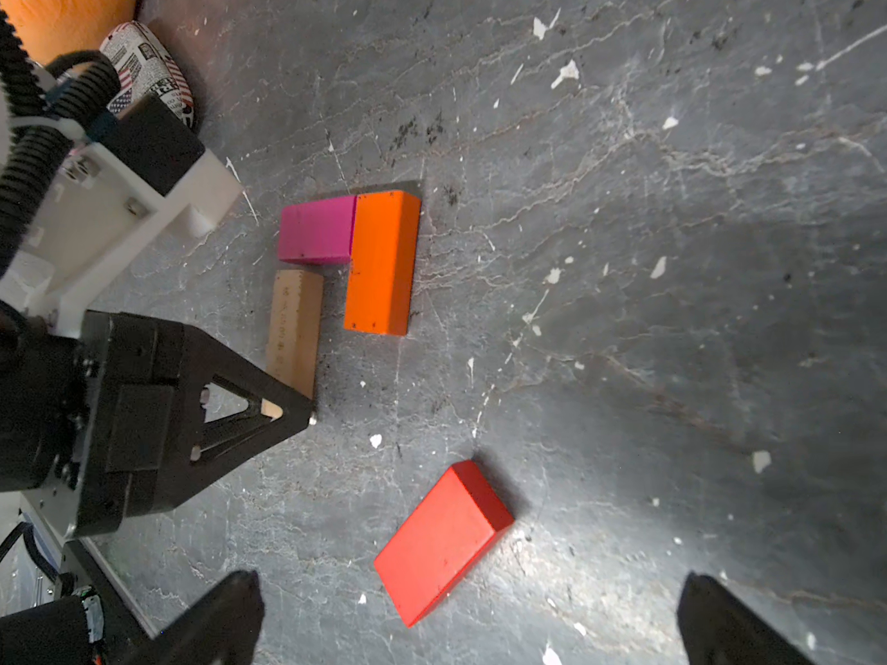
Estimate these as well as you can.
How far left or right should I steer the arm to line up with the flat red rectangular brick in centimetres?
1.4 centimetres left.
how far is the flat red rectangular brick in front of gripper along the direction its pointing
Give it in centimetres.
5.5 centimetres.
